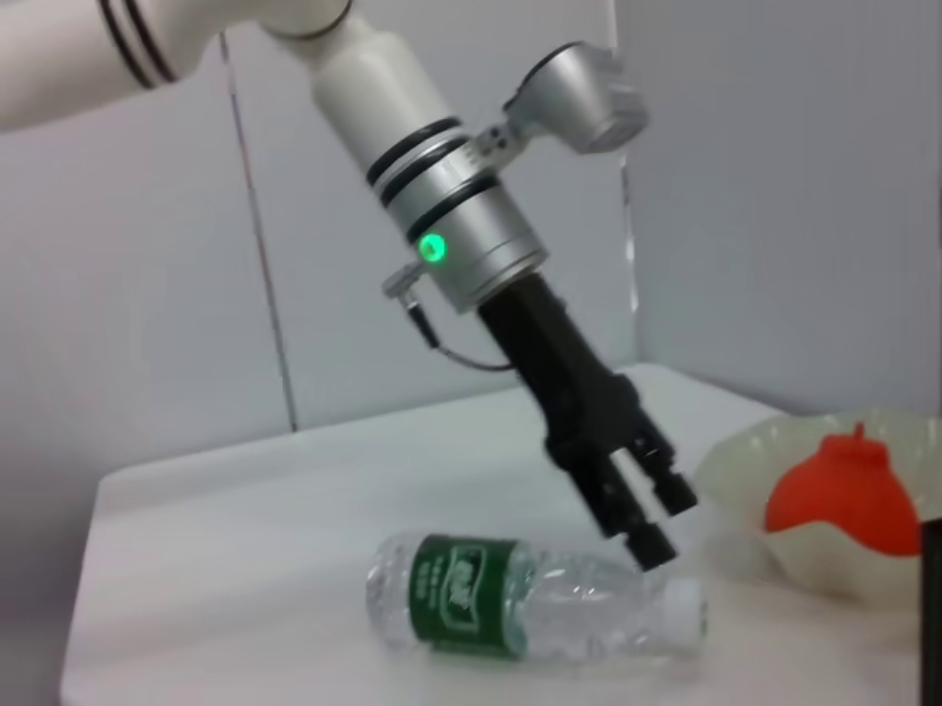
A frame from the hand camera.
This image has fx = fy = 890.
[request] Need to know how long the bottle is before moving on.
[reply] 179 millimetres
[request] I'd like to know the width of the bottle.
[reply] 57 millimetres
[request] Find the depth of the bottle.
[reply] 456 millimetres
